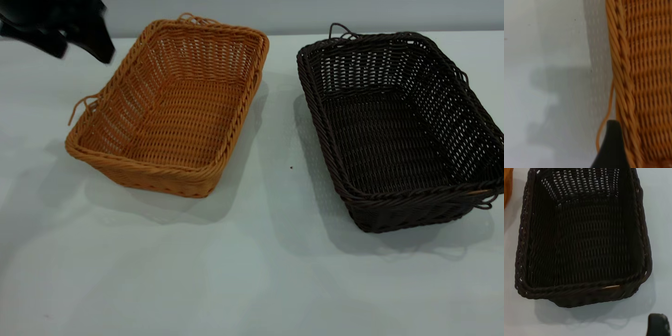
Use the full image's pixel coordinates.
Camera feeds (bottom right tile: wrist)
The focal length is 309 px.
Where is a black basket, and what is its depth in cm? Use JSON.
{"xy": [585, 227], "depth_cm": 59.4}
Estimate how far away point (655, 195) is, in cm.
64.2
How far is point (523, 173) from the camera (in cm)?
69.8
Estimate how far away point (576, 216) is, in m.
0.610
